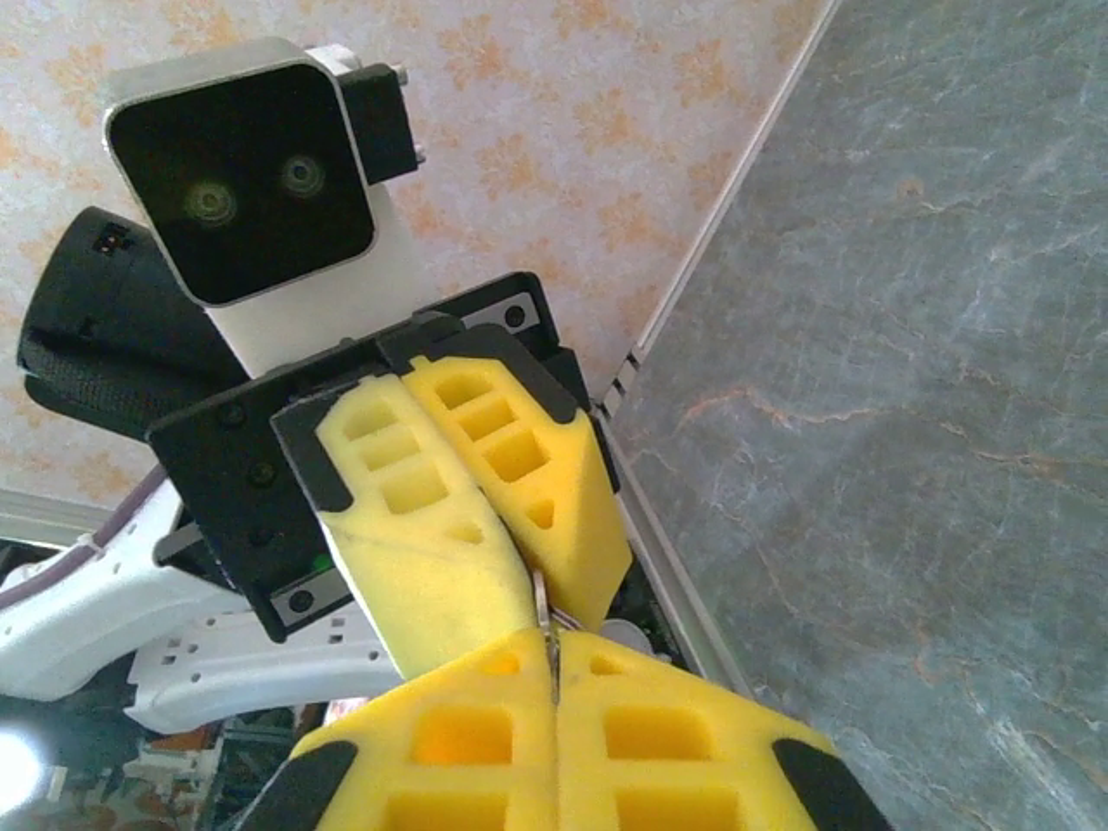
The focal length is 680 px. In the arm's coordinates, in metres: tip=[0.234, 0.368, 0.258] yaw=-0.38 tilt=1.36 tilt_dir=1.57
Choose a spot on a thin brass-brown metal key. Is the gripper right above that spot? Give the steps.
Thin brass-brown metal key: pixel (544, 606)
Going straight down, the gripper lands: right of the image
Gap right in the image ≈ 0.000 m
Gap up in the image ≈ 0.009 m
Image right, in the arm's axes = (cos(yaw), sin(yaw)) = (cos(-0.38), sin(-0.38)) = (0.929, -0.371)
Image up, in the arm's axes = (-sin(yaw), cos(yaw)) = (0.371, 0.929)
Move = gap right × image right + gap up × image up = 0.000 × (0.929, -0.371) + 0.009 × (0.371, 0.929) = (0.003, 0.008) m
Target = tip + move = (0.234, 0.368) + (0.003, 0.008) = (0.237, 0.376) m
Distance to move = √(0.003² + 0.008²) = 0.009 m
Lined up (within 0.02 m)? 0.009 < 0.02, so yes
